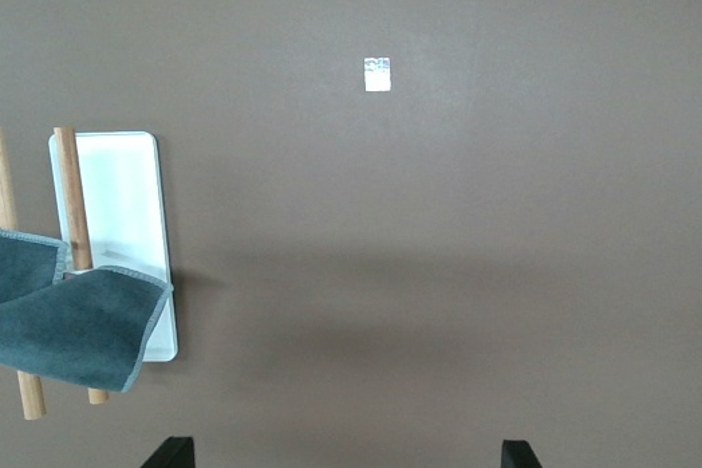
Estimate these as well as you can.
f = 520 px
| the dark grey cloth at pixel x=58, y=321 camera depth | 40.5 centimeters. |
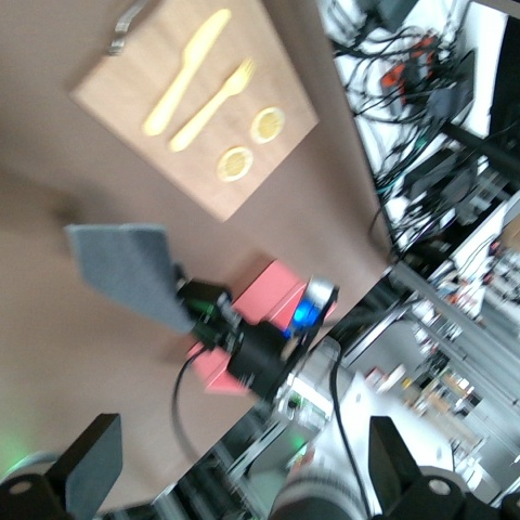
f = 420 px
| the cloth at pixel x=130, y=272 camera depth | 46.6 centimeters. |
